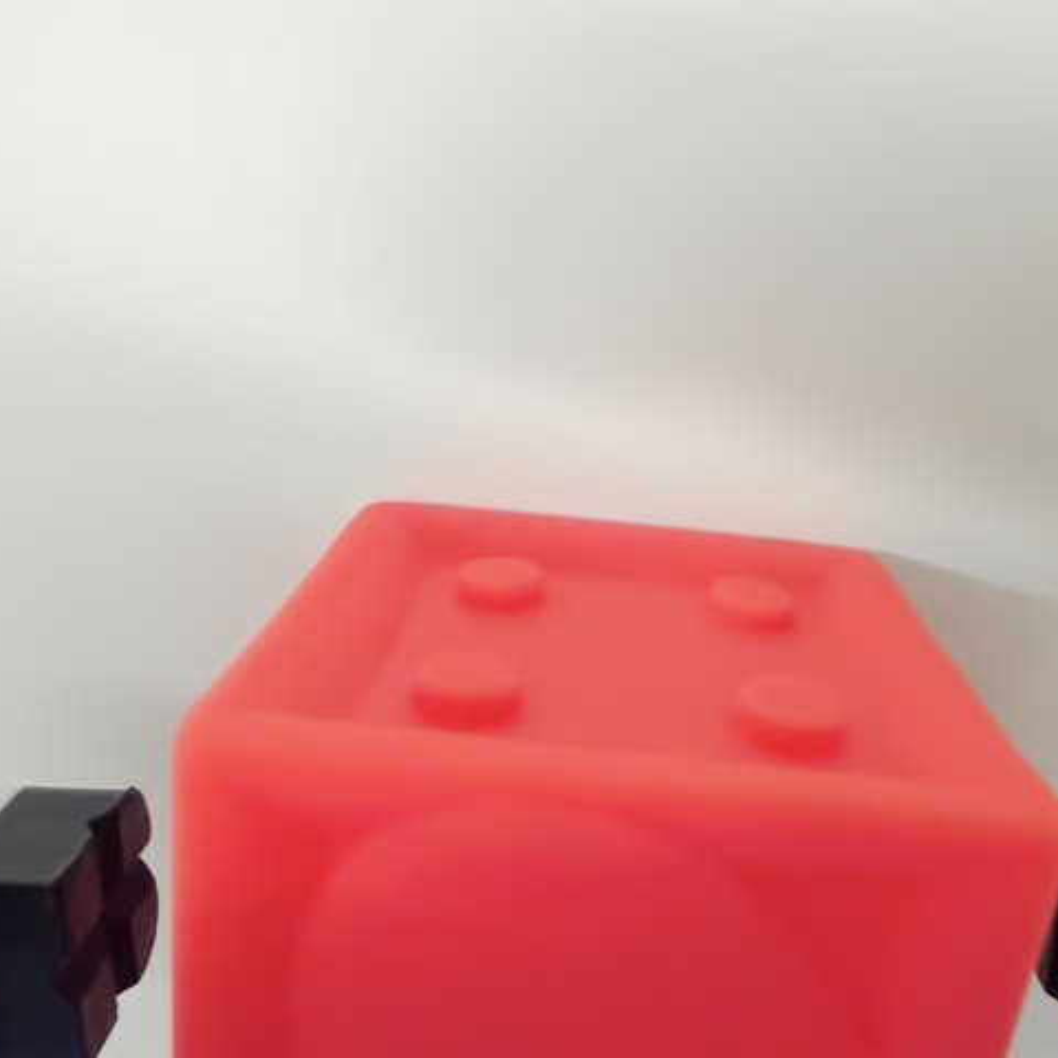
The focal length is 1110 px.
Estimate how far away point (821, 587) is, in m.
0.106
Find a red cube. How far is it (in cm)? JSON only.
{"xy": [543, 787], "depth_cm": 6.7}
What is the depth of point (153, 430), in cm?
11.0
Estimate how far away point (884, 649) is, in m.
0.091
